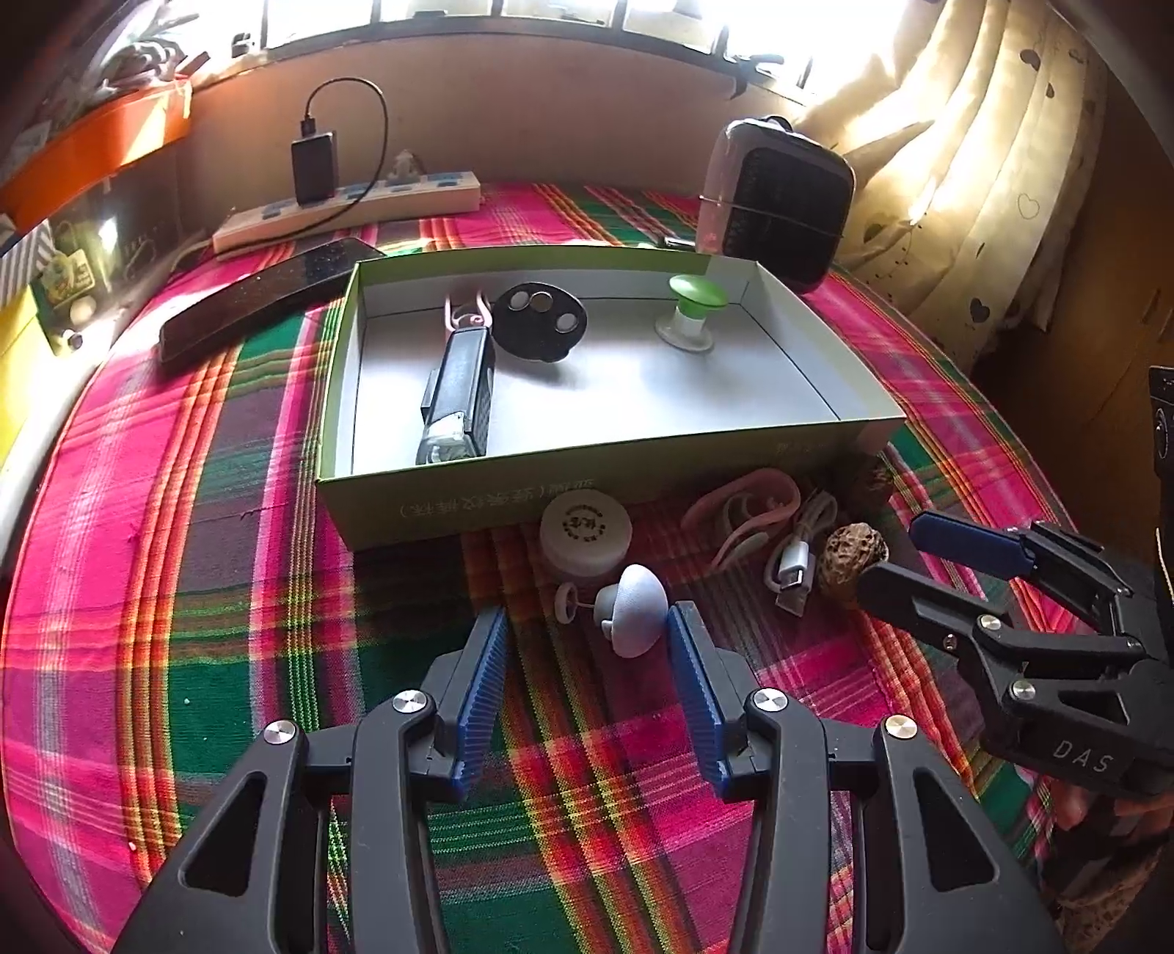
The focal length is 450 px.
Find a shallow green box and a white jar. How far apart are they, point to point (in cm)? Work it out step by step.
Shallow green box: pixel (469, 505), depth ≈ 12.8 cm
White jar: pixel (587, 531), depth ≈ 12.8 cm
Offset across the image ≈ 3.5 cm
Depth offset = 12.8 − 12.8 = 0.0 cm
Total distance = √(offset across the image² + depth offset²) = √(3.5² + 0.0²) = 3.5 cm
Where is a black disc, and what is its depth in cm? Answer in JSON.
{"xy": [539, 318], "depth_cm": 19.3}
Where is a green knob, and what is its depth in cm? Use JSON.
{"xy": [690, 309], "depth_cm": 21.1}
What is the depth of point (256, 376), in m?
0.173
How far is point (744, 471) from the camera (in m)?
0.161
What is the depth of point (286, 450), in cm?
15.1
